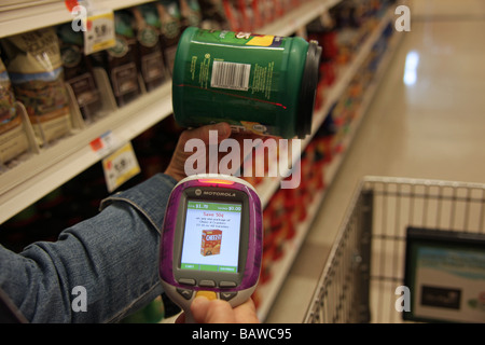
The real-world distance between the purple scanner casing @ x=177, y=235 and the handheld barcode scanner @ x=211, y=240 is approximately 3.3 cm.
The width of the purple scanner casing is 9.2 cm.
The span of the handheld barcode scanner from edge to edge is 9.3 cm.
